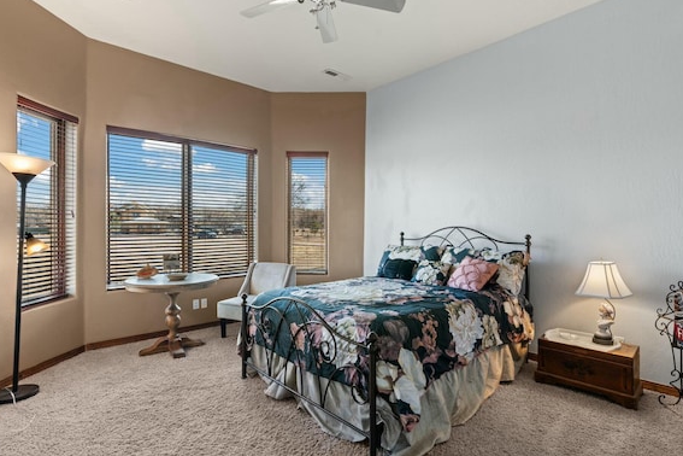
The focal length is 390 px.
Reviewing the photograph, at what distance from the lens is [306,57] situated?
14.9 ft

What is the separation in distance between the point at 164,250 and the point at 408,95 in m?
3.64

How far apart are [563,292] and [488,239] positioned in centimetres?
89

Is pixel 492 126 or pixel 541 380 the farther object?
pixel 492 126

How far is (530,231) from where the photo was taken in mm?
3837

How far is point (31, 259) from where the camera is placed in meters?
3.70

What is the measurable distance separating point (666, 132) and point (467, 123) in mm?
1858

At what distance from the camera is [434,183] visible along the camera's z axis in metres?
4.76

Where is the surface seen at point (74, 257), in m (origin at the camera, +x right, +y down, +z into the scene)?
(-2.80, 0.31, 4.16)

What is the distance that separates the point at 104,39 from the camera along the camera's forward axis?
4.24 meters

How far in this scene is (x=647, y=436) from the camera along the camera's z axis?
2425 millimetres

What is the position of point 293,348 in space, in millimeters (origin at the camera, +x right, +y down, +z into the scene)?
(-351, 879, 2851)

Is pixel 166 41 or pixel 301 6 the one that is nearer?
pixel 301 6

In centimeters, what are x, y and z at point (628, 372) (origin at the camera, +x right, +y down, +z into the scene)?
(211, 106, 278)

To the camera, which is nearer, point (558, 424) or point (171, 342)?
point (558, 424)

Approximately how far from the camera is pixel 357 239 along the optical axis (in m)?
5.64

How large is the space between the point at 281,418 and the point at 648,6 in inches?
169

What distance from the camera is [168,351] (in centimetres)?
417

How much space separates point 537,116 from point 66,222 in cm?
493

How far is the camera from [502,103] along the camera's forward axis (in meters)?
4.11

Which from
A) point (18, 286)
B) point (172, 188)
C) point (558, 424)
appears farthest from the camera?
point (172, 188)

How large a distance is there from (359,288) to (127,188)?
3003 mm

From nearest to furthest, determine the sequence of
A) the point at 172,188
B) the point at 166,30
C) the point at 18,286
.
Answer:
1. the point at 18,286
2. the point at 166,30
3. the point at 172,188
